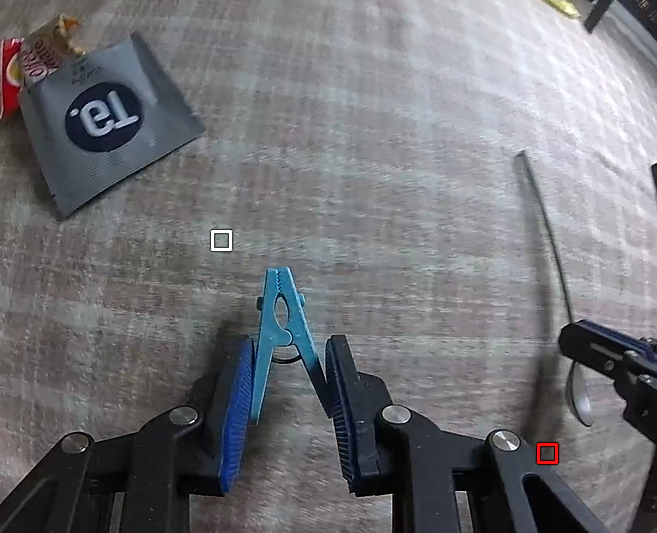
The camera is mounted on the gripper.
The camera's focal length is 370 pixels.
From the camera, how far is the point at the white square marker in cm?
12.8 centimetres.
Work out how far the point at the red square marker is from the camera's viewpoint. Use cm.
15.1 centimetres.
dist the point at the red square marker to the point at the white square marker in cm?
19.5 centimetres.
